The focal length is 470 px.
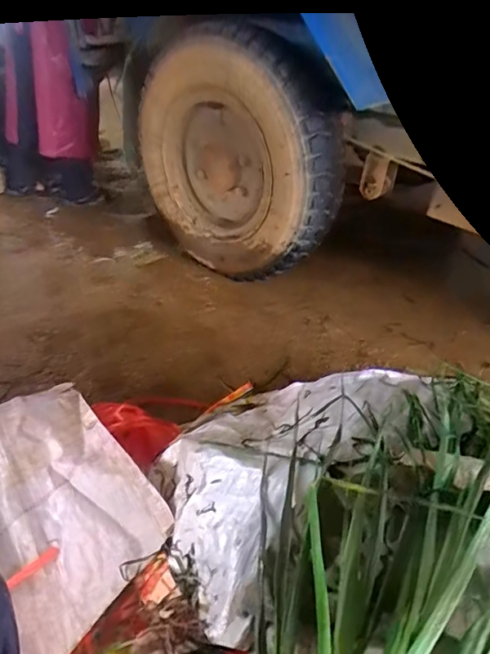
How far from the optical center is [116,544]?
68.0cm

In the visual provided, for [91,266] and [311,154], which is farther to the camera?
[91,266]

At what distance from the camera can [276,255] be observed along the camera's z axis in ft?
4.289

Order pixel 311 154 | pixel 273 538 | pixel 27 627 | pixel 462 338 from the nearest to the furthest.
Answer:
pixel 273 538 < pixel 27 627 < pixel 311 154 < pixel 462 338

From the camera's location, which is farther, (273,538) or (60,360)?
(60,360)

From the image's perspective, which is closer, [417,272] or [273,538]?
[273,538]

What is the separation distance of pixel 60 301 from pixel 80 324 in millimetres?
136

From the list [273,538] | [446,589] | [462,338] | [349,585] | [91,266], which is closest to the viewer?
[446,589]

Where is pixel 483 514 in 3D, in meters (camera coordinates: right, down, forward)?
(0.205, 0.161, 0.401)

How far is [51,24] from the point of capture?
4.595ft

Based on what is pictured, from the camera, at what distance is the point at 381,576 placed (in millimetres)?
405

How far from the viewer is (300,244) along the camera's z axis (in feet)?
4.149

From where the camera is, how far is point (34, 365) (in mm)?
1159

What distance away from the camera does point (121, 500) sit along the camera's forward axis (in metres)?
0.737

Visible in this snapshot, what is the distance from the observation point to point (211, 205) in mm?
1403

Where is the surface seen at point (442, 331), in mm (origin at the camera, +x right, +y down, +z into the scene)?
(537, 12, 1271)

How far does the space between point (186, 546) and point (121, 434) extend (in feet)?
1.161

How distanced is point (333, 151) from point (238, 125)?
11.66 inches

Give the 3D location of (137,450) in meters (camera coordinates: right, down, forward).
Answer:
(-0.206, 0.237, 0.894)

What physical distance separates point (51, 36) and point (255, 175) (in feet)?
2.663

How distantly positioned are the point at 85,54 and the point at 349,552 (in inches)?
53.92

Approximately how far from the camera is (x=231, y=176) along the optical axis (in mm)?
1391

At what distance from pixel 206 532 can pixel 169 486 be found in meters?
0.206
